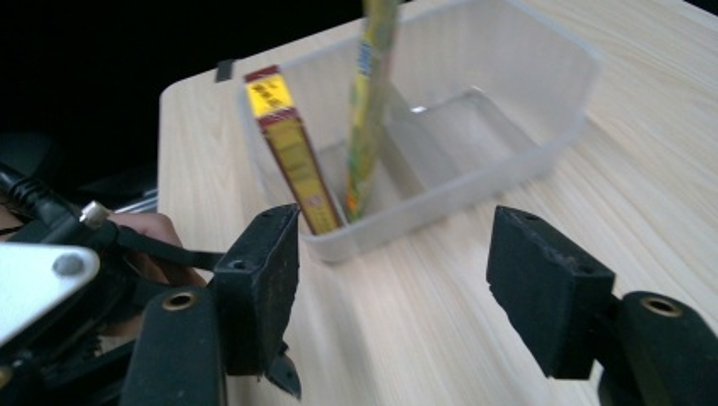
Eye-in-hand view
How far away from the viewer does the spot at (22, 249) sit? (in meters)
0.125
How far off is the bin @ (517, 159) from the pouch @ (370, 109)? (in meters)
0.122
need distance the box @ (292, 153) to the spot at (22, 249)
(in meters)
0.127
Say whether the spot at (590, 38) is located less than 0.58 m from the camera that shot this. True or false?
True.
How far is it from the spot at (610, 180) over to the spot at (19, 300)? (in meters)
0.356
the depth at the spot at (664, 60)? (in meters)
0.355
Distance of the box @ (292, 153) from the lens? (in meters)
0.217
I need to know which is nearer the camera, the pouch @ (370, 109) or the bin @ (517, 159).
pouch
